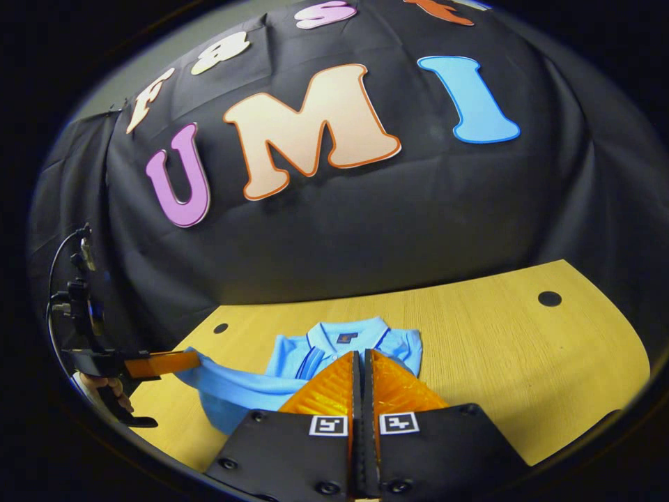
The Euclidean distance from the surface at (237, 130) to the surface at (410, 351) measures 617 millimetres.
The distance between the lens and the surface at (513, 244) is 408 millimetres.
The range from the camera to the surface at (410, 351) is 308 millimetres.
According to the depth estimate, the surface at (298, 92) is 368 millimetres from the camera.
